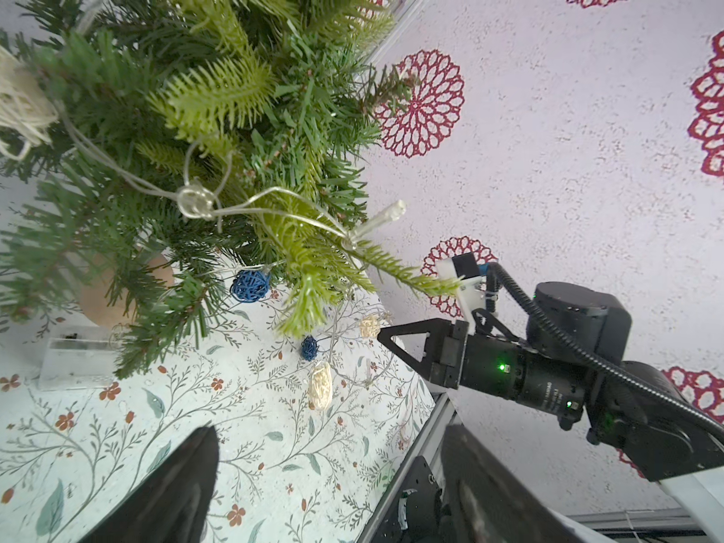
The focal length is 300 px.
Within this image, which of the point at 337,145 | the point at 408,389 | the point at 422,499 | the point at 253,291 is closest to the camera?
the point at 337,145

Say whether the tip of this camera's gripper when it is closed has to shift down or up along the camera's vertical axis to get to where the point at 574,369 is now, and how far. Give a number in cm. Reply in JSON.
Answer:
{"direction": "down", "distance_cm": 3.2}

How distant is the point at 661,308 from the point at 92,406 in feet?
2.641

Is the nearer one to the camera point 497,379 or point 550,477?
point 497,379

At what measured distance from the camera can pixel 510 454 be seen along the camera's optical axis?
68.9 cm

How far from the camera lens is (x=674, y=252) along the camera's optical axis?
0.540m

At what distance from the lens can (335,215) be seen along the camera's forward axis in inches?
6.97

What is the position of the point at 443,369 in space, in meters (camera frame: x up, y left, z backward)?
(-0.097, -0.083, -0.330)

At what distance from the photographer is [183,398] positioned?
12.03 inches

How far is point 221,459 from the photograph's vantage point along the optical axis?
30.7 centimetres

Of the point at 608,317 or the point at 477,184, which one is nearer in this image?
the point at 608,317

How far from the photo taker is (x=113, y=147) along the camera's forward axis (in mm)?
132

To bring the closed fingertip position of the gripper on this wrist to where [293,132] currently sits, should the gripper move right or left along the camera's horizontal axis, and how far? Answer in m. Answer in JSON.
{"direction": "left", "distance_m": 0.024}

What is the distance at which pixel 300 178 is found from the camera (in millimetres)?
140

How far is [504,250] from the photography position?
660 millimetres

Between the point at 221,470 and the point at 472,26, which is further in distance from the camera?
the point at 472,26

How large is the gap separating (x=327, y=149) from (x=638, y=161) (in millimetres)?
620

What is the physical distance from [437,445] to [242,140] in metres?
0.636

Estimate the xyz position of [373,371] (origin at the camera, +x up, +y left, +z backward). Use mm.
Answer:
(-170, -18, -554)

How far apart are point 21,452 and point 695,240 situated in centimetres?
86.0

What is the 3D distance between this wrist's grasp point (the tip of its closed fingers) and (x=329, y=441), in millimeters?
366

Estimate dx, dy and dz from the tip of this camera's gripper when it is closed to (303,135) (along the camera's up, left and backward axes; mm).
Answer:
(110, 20, -47)

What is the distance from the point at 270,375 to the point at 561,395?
1.046ft

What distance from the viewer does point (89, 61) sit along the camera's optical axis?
0.108 metres

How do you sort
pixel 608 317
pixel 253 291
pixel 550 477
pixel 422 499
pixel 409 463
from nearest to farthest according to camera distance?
pixel 253 291, pixel 608 317, pixel 422 499, pixel 409 463, pixel 550 477

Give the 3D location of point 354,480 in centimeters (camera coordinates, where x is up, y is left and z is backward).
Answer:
(-26.8, 1.3, -41.9)

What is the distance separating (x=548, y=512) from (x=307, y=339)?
41.7cm
